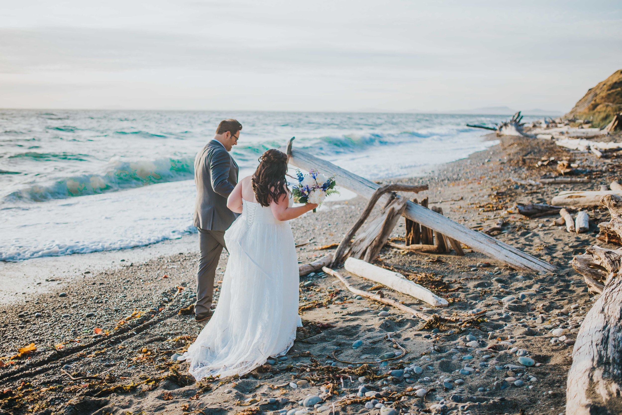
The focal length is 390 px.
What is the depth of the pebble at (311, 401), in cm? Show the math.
Endpoints: (303, 405), (319, 397)
Actual span ≈ 14.2 cm
Span in the image = √((319 − 303)² + (405 − 397)²) = 18 px
Distance = focal length × actual span / span in the image = 390 × 14.2 / 18 = 307.7 cm
